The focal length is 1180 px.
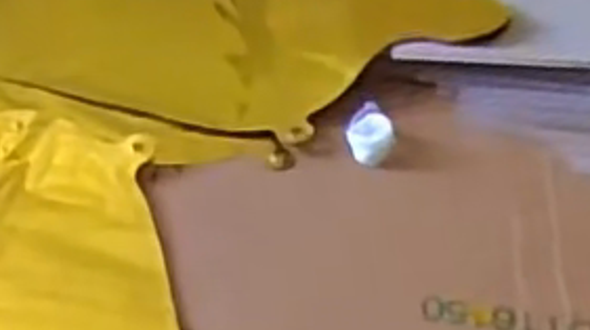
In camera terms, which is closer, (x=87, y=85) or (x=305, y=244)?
(x=305, y=244)

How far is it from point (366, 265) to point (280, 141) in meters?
0.082

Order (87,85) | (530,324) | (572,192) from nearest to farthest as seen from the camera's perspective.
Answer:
1. (530,324)
2. (572,192)
3. (87,85)

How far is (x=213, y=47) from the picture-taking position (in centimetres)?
58.0

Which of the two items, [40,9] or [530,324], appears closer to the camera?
[530,324]

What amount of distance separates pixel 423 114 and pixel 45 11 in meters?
0.210

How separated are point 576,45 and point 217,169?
17.9cm

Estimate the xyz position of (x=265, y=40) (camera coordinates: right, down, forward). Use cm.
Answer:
(-1.5, -6.1, 58.2)

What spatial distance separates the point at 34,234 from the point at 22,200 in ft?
0.065

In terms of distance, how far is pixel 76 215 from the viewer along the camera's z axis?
487 mm

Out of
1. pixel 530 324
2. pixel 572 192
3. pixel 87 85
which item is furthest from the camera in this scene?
pixel 87 85

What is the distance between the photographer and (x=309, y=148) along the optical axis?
1.728ft

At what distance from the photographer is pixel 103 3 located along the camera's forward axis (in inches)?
24.22

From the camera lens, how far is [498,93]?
0.542m

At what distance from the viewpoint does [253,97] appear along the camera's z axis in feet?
1.803

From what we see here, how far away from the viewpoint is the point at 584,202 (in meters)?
0.503

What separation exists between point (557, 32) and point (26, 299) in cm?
27.8

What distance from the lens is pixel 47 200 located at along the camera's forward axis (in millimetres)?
492

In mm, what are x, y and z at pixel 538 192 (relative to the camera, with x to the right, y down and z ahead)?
(100, 11, 505)

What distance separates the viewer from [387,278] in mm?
470

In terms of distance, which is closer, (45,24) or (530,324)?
(530,324)

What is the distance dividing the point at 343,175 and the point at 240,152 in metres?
0.048

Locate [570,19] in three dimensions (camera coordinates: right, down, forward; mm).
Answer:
(128, -68, 574)
